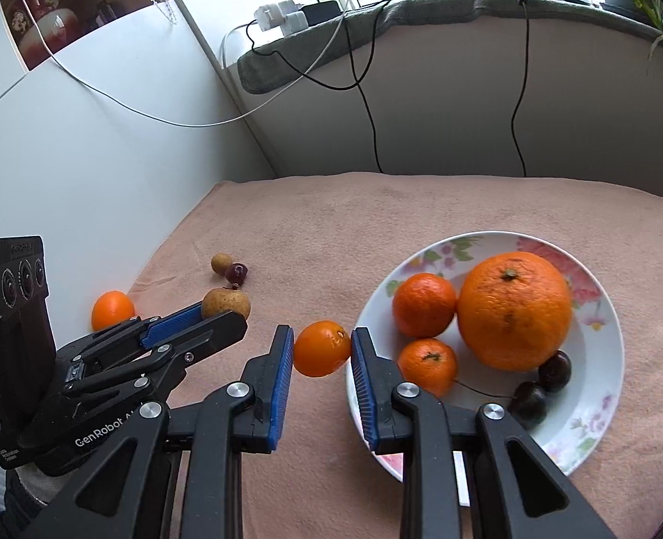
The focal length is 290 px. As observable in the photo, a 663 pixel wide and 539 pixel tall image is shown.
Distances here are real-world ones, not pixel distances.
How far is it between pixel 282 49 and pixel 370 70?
5.95 inches

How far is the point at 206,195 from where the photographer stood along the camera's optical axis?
475 millimetres

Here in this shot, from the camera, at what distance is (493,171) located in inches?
14.91

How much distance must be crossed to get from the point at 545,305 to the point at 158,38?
609 mm

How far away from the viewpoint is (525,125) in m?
0.298

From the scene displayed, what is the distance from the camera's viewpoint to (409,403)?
7.4 centimetres

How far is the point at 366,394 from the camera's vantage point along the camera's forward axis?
82mm

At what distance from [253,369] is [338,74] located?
431mm

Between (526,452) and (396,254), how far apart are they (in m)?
0.207

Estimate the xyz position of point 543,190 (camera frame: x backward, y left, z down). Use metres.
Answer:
(-0.227, -0.217, -0.078)

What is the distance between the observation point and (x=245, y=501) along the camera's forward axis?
5.81 inches

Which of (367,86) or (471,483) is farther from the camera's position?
(367,86)

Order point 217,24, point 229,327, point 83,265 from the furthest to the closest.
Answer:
1. point 217,24
2. point 83,265
3. point 229,327

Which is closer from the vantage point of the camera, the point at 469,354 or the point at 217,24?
the point at 469,354

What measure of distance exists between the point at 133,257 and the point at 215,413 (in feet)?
1.358

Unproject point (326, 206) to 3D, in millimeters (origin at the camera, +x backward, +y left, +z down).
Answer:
(-324, 6, -71)

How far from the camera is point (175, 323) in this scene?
6.20 inches

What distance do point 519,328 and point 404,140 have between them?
0.375 meters

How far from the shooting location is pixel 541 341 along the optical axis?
11.3cm

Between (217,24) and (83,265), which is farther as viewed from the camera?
(217,24)

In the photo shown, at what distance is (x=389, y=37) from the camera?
289mm

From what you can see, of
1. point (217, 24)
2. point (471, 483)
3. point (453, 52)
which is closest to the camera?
point (471, 483)

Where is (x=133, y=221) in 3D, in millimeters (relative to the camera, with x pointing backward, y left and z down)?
(-363, 303, -73)
